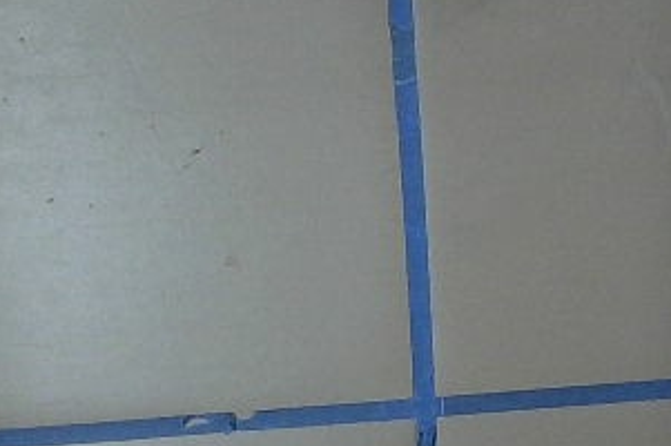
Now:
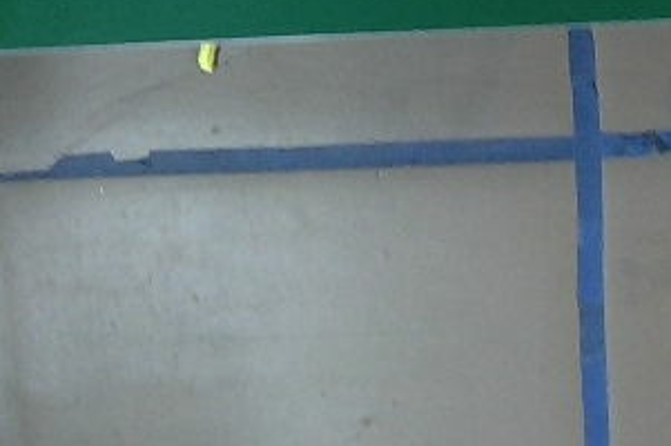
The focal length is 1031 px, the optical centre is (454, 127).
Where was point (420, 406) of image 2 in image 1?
[247, 136]
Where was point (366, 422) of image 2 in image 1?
[196, 153]
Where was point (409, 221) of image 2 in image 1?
out of view
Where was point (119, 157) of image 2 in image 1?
out of view
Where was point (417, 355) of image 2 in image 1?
[242, 86]
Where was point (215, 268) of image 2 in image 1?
[40, 9]
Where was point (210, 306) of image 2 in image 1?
[38, 47]
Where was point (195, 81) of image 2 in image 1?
out of view
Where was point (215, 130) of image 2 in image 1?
out of view
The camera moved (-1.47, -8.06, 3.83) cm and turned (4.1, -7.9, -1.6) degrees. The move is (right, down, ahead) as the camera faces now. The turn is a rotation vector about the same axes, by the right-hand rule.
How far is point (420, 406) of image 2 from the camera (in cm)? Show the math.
Match in image 1: (247, 136)
Lens distortion: small
Without the rotation = (247, 136) rotated by (-4.1, 7.9, 1.6) degrees = (390, 206)
Parallax in y = 206 − 406 = -200 px
Pixels from centre = 206 − 127 = 79 px
Depth = (focal length × move down − pixels from centre × move ahead) / parallax = (1031 × (-8.06) − 79 × 3.83) / (-200) = (-8309.86 − 302.57) / (-200) = -8612.43 / (-200) = 43.1 cm
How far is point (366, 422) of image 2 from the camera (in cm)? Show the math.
Match in image 1: (196, 153)
Lens distortion: small
Without the rotation = (196, 153) rotated by (-4.1, 7.9, 1.6) degrees = (341, 221)
Parallax in y = 221 − 422 = -201 px
Pixels from centre = 221 − 127 = 94 px
Depth = (focal length × move down − pixels from centre × move ahead) / parallax = (1031 × (-8.06) − 94 × 3.83) / (-201) = (-8309.86 − 360.02) / (-201) = -8669.88 / (-201) = 43.1 cm
